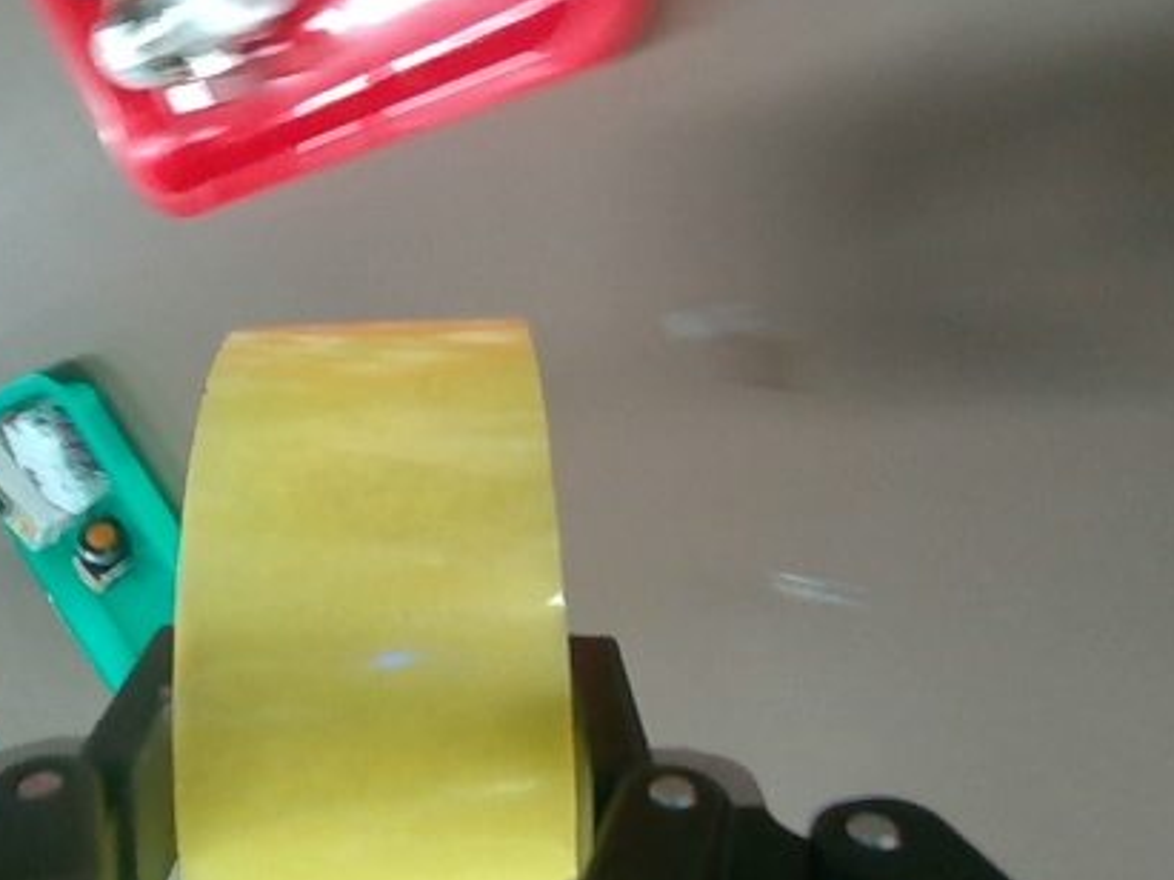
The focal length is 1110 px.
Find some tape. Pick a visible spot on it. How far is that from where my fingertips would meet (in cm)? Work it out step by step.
Where the fingertips would meet: at (394, 692), depth ≈ 16.4 cm
Tape: at (375, 721), depth ≈ 13.4 cm
Forward = object depth - fingertip depth = 13.4 - 16.4 = -3.0 cm
Right of the fingertips ≈ 0.0 cm
Down from the fingertips ≈ -0.7 cm
Total distance = sqrt(forward^2 + right^2 + down^2) = sqrt((-3.0)^2 + 0.0^2 + (-0.7)^2) = 3.1 cm
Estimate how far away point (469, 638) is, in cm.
13.7
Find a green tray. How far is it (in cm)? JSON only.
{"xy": [112, 621], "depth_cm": 98.0}
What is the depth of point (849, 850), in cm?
10.3
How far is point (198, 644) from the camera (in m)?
0.139
